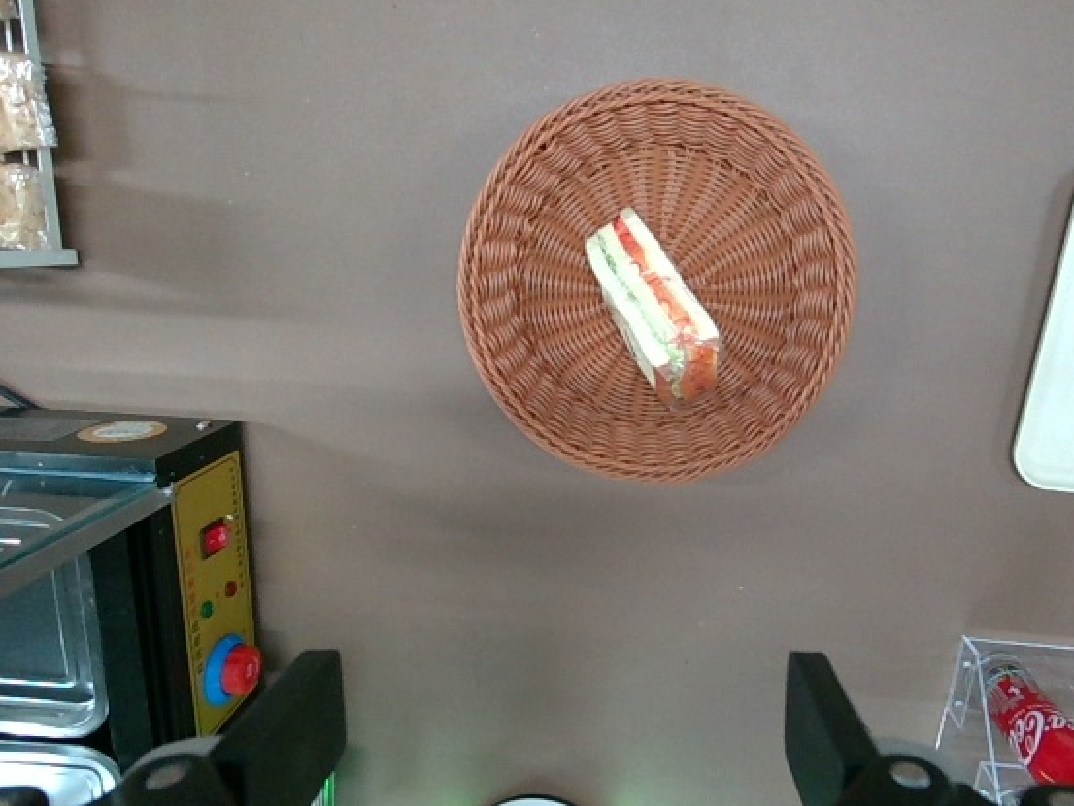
Query: From the camera, how far is the yellow-and-black appliance?
A. 83.2 centimeters B. 40.9 centimeters C. 58.3 centimeters
Result: C
Query: the round reddish-brown wicker basket broader than 50 centimeters
A. Yes B. No
Result: B
Query: Which sits in front relative to the camera, the round reddish-brown wicker basket or the sandwich?
A. the round reddish-brown wicker basket B. the sandwich
Result: B
